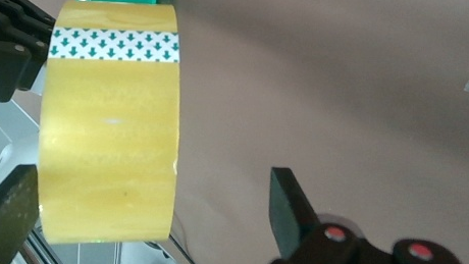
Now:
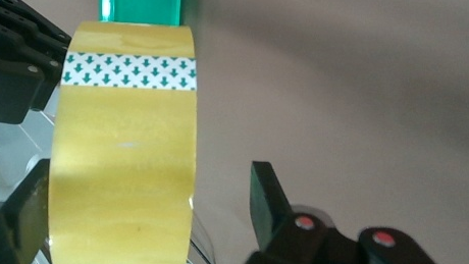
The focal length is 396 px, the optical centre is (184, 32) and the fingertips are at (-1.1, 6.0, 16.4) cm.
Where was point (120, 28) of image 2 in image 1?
[104, 5]
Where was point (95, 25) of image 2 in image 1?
[79, 3]
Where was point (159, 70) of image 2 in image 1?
[143, 44]
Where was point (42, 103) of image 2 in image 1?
[29, 81]
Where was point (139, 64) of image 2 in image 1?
[124, 38]
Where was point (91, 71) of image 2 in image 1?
[77, 45]
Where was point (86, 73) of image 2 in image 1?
[72, 47]
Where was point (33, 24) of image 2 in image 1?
[18, 7]
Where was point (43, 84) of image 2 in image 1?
[30, 62]
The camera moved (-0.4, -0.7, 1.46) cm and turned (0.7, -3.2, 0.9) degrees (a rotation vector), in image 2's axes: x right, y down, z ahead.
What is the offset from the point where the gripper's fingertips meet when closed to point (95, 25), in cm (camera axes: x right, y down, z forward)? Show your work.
Same point in image 1: (79, 3)
Lens distortion: small
Corrected for the turn = (79, 3) rotated by (-0.7, 3.2, -0.9) degrees = (102, 10)
Disparity in y = 10 − 25 = -15 px
Pixels from centre = 10 − 32 = -22 px
Depth = (focal length × move down − pixels from centre × move ahead) / disparity = (396 × (-0.7) − (-22) × 1.46) / (-15) = (-277.2 − (-32.12)) / (-15) = -245.08 / (-15) = 16.3 cm
Right of the camera = (x − centre x) × depth / focal length = (95 − 184) × 16.3 / 396 = -3.7 cm
Down from the camera = (y − centre y) × depth / focal length = (25 − 32) × 16.3 / 396 = -0.3 cm
From the fingertips = (right, down, depth) − fingertips = (-3.7, -0.3, 16.3) − (-1.1, 6.0, 16.4) = (-2.6, -6.3, -0.1) cm
Is that point where the fingertips would close? no
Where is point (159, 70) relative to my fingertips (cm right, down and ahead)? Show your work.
Same point in image 1: (143, 44)
Lens distortion: small
Corrected for the turn = (143, 44) rotated by (-0.7, 3.2, -0.9) degrees = (165, 49)
Disparity in y = 49 − 70 = -21 px
Pixels from centre = 49 − 32 = 17 px
Depth = (focal length × move down − pixels from centre × move ahead) / disparity = (396 × (-0.7) − 17 × 1.46) / (-21) = (-277.2 − 24.82) / (-21) = -302.02 / (-21) = 14.4 cm
Right of the camera = (x − centre x) × depth / focal length = (159 − 184) × 14.4 / 396 = -0.9 cm
Down from the camera = (y − centre y) × depth / focal length = (70 − 32) × 14.4 / 396 = 1.4 cm
From the fingertips = (right, down, depth) − fingertips = (-0.9, 1.4, 14.4) − (-1.1, 6.0, 16.4) = (0.2, -4.6, -2.0) cm
Is that point where the fingertips would close? no
